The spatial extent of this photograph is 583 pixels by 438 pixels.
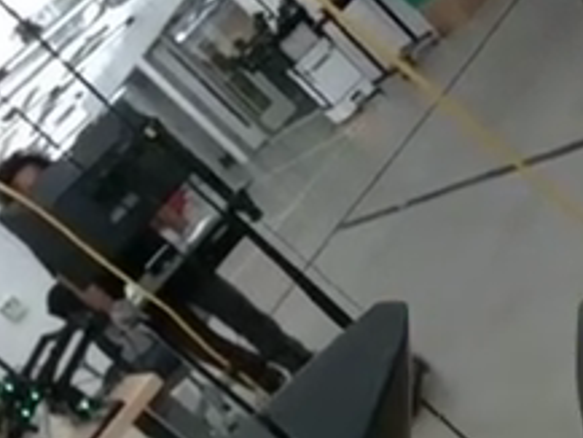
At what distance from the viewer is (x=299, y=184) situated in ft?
17.74

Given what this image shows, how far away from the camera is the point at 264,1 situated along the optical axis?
535.1 centimetres

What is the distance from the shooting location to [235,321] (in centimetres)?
340.8

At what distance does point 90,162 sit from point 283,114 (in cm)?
238.0

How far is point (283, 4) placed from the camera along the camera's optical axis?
535.9cm

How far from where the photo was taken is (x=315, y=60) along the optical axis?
5441 mm

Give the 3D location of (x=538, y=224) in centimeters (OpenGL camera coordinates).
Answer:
(101.7, -2.2, -347.7)

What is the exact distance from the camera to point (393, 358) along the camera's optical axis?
88 millimetres

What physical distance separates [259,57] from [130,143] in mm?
2295

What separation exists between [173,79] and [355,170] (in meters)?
1.25

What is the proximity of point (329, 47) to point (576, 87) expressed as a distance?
1.80 metres

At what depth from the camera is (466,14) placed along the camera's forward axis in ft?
18.75

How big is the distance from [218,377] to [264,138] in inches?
91.24

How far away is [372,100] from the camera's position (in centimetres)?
554.7

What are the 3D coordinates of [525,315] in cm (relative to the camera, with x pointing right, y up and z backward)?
(83.7, -34.4, -304.1)

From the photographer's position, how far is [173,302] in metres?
3.20

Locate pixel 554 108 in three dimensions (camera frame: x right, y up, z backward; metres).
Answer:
(1.304, 0.544, -4.156)
